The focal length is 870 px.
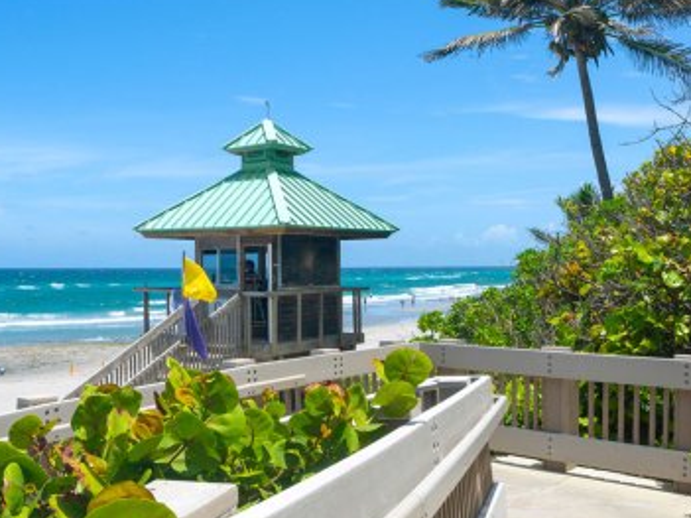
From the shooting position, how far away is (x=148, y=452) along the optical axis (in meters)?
2.06

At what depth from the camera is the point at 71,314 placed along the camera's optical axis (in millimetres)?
63774

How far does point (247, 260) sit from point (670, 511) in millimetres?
12239

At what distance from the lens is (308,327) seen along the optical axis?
18.0 m

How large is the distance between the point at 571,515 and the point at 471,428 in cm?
205

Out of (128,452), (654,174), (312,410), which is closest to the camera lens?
(128,452)

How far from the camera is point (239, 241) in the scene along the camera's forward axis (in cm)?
1722

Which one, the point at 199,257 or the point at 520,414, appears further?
the point at 199,257

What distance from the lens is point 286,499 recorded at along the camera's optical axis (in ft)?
5.55

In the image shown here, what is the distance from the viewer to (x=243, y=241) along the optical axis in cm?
1722

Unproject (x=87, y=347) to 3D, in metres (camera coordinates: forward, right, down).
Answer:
(40.33, -12.18, 4.20)

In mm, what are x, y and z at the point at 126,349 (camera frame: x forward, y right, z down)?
(13699, -3491, 1450)

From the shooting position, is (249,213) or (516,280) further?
(249,213)

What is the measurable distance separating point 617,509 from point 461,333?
4.35 meters

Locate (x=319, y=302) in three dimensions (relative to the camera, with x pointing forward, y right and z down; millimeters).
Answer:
(18275, -554, 906)

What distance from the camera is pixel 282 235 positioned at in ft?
56.1

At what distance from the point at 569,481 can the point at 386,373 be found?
394 centimetres

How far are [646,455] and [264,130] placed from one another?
1299cm

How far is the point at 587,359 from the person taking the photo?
6753 millimetres

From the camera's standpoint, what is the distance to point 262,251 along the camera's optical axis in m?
17.3

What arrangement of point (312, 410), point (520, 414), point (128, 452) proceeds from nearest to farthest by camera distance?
1. point (128, 452)
2. point (312, 410)
3. point (520, 414)

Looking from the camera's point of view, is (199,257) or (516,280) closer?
(516,280)

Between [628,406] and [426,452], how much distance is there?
4.85 metres
